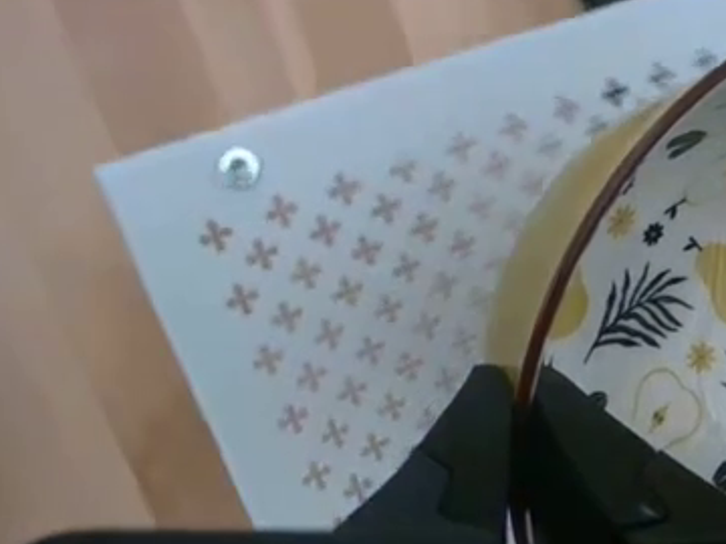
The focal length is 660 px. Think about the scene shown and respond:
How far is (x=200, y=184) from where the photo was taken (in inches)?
6.95

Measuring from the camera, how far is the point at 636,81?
20.4 centimetres

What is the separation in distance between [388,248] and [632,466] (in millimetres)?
125

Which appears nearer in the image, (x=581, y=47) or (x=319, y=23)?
(x=581, y=47)

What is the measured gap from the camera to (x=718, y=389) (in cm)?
16.0

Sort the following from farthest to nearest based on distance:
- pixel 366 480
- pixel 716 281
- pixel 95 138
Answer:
pixel 95 138 > pixel 366 480 > pixel 716 281

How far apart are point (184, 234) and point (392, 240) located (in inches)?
2.17

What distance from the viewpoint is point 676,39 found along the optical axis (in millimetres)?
207

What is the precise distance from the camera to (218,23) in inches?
12.94

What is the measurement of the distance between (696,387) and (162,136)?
0.853ft

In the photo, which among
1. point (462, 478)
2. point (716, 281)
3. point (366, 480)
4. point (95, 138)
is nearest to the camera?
point (462, 478)

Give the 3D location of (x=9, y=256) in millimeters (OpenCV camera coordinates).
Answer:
(-155, -6, 312)

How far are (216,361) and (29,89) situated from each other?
0.201 m

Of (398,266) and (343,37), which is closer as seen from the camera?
(398,266)

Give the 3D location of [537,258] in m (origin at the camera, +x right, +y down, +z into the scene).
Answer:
(0.030, -0.002, 0.109)

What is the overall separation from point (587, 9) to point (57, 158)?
27.8 cm

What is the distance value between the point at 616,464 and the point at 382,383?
123 mm

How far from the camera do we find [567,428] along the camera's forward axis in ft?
0.258

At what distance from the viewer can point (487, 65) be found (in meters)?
0.194

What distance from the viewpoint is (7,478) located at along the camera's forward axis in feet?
1.027

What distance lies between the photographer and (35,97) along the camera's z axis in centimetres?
31.3

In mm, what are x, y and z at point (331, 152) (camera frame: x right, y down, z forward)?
(-8, -33, 184)

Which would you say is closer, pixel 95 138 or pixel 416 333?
pixel 416 333
